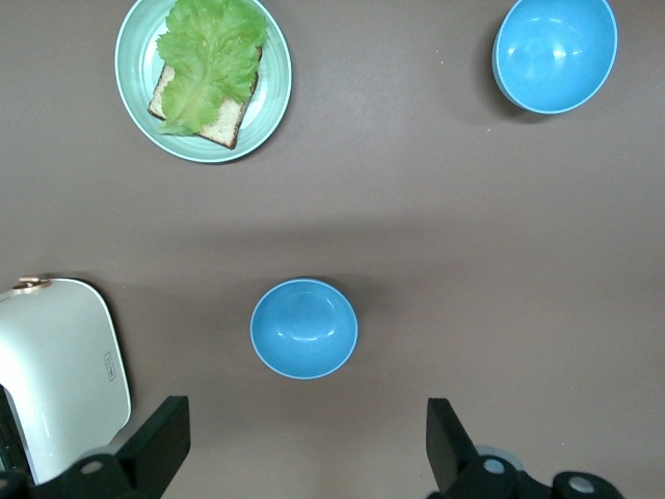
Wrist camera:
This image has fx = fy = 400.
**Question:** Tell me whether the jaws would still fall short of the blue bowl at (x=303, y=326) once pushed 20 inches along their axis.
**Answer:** no

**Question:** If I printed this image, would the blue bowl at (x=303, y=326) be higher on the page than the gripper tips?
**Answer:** yes

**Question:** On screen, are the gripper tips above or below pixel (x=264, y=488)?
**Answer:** above

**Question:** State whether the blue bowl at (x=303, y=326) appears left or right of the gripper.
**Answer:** left

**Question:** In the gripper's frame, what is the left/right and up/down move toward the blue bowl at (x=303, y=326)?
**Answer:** left 1.3 inches, down 2.8 inches

